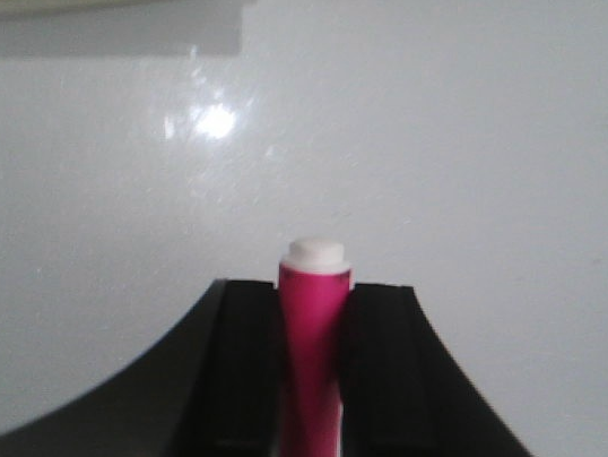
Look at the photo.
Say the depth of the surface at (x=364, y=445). About 0.076 m from the camera.
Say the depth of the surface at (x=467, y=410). About 0.081 m from the camera.
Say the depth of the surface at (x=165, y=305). About 0.265 m from the camera.
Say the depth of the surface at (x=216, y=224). About 0.274 m from the camera.
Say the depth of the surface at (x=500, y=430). About 0.077 m from the camera.
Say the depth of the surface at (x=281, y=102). About 0.290 m from the camera.
